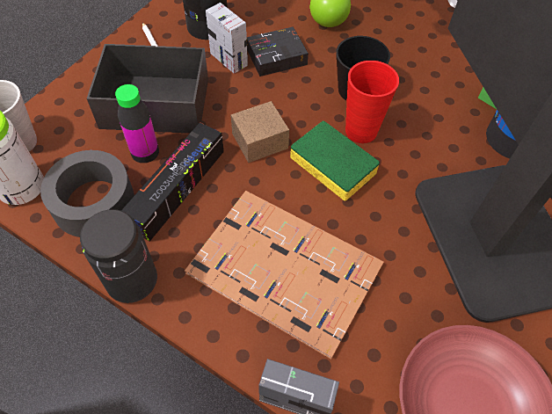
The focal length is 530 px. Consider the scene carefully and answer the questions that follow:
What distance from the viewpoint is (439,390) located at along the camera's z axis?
0.625m

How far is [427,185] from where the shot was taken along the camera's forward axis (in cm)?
77.3

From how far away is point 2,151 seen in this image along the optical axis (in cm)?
66.2

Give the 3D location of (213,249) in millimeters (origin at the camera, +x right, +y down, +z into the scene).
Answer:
(-84, 56, 712)

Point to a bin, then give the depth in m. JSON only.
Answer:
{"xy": [152, 83], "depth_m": 0.883}

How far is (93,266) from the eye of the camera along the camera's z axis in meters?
0.598

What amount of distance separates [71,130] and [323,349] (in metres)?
0.512

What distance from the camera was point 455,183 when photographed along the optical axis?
30.52 inches

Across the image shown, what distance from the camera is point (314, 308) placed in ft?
2.197

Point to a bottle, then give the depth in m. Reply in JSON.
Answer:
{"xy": [136, 125], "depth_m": 0.727}

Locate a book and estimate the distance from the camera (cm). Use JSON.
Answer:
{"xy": [286, 272], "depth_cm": 69.6}

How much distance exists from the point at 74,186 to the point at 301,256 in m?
0.344

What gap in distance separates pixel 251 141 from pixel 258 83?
0.558 ft

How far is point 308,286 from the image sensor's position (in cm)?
68.6

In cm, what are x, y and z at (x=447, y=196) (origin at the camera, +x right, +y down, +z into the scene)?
(24.5, -1.5, 76.3)

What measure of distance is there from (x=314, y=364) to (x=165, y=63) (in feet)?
1.732

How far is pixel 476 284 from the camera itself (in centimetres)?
69.1
